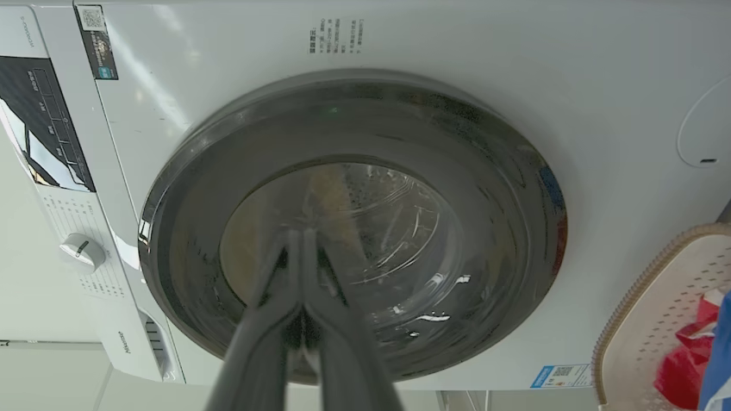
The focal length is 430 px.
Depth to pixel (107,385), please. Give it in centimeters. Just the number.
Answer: 138.5
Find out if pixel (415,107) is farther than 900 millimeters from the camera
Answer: No
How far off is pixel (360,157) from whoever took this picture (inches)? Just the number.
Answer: 16.9
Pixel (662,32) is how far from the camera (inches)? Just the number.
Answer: 16.5
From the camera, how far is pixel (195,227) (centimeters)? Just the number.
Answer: 45.8
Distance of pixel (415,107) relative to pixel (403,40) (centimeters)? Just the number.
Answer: 6.3
